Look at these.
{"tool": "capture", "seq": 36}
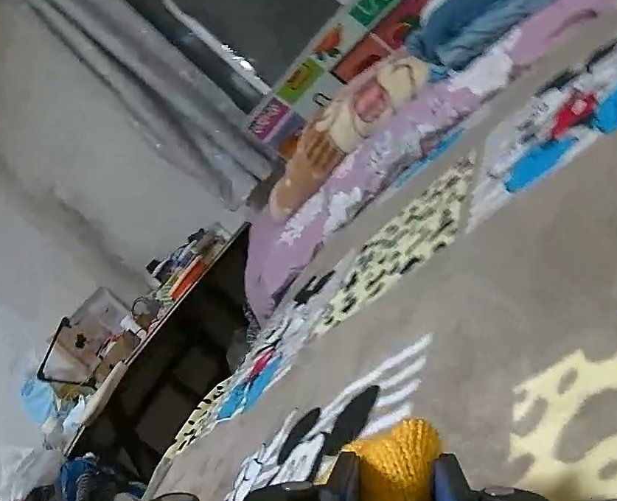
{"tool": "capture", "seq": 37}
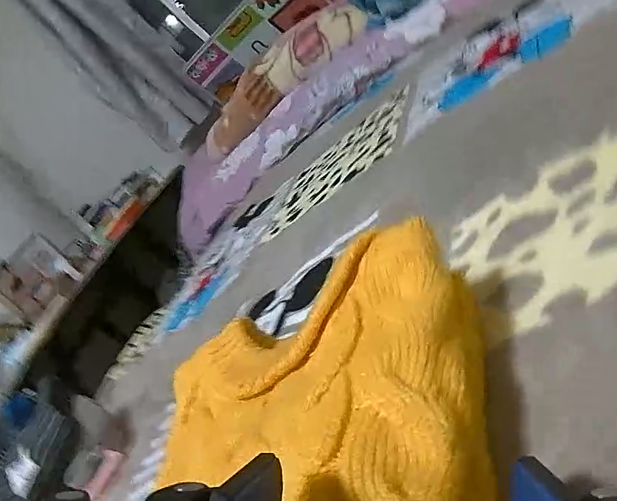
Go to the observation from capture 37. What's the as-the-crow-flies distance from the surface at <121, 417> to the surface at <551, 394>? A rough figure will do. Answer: about 0.7 m
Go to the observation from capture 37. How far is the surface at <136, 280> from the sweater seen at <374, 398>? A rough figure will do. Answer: about 2.4 m
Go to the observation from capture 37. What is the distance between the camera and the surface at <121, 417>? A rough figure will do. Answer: about 0.8 m
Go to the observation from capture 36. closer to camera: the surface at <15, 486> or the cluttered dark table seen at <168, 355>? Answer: the surface at <15, 486>
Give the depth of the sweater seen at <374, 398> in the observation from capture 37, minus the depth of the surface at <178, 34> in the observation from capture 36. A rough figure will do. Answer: -1.7 m
